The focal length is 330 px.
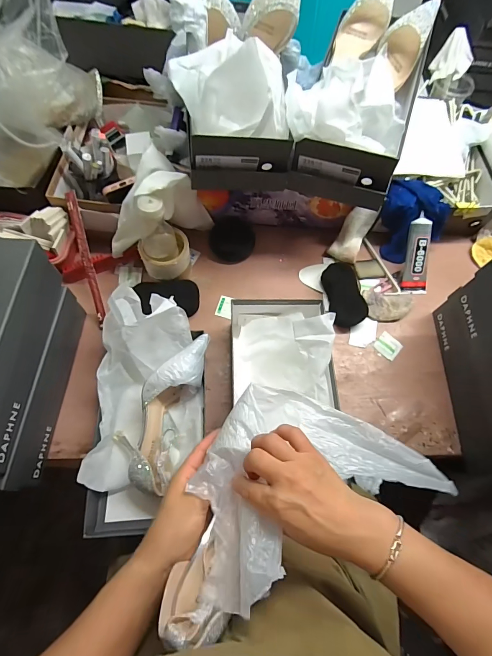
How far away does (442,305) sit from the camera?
62.4 cm

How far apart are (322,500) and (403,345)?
0.414 m

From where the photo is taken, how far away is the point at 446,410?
22.46 inches

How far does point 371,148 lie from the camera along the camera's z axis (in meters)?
0.481

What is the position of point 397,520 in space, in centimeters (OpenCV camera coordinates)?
(13.6, 17.4, 29.7)

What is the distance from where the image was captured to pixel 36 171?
2.085 feet

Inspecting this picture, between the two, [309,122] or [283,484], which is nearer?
[283,484]

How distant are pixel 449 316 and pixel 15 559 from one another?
156.9 cm

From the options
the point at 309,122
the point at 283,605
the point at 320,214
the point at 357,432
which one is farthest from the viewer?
the point at 320,214

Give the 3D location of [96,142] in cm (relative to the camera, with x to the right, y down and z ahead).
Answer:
(-26.8, -33.3, 59.0)

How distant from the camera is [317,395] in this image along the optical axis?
0.490m

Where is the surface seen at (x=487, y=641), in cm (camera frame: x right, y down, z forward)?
(18.2, 23.7, 24.8)

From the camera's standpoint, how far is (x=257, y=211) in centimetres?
67.9

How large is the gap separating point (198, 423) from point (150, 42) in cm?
76.9

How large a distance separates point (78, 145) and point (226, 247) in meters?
0.370

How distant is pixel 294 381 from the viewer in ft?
1.688

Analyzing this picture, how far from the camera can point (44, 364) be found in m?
0.489

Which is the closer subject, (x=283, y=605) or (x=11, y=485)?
(x=283, y=605)

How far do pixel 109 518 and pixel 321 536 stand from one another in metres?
0.344

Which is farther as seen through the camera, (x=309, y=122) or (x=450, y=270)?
(x=450, y=270)

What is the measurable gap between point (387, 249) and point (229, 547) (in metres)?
0.615

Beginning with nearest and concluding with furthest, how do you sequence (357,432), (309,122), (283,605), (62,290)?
(283,605) < (357,432) < (309,122) < (62,290)

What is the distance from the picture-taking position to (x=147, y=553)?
1.038ft
